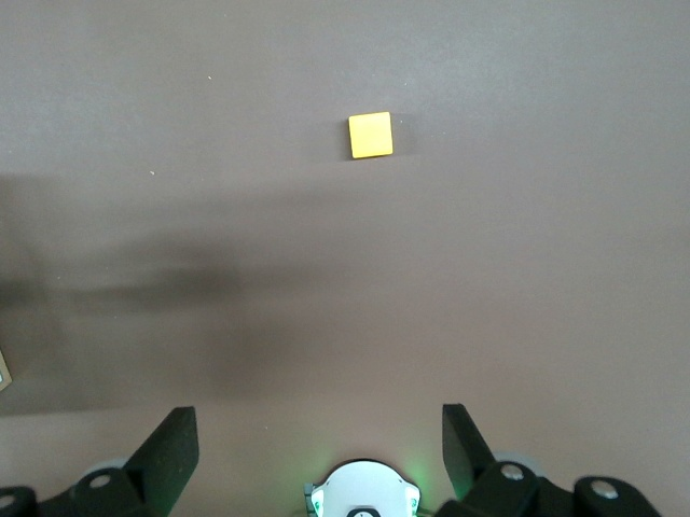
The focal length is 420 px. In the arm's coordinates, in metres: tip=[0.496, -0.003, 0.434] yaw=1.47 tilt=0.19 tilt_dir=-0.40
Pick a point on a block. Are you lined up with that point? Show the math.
Block: at (369, 134)
Going straight down, the gripper lands at: (353, 211)
Offset right in the picture: about 0.022 m
Offset up in the picture: about 0.104 m
Picture right, in the arm's axes = (cos(yaw), sin(yaw)) = (cos(1.47), sin(1.47)) = (0.101, 0.995)
Picture up, in the arm's axes = (-sin(yaw), cos(yaw)) = (-0.995, 0.101)
Move = offset right * picture right + offset up * picture up = 0.022 * (0.101, 0.995) + 0.104 * (-0.995, 0.101) = (-0.101, 0.032) m
New position = tip + move = (0.496, -0.003) + (-0.101, 0.032) = (0.395, 0.029) m
Length of the move = sqrt((-0.101)^2 + 0.032^2) = 0.106 m
Lined up (within 0.02 m)? 0.106 >= 0.02, so no
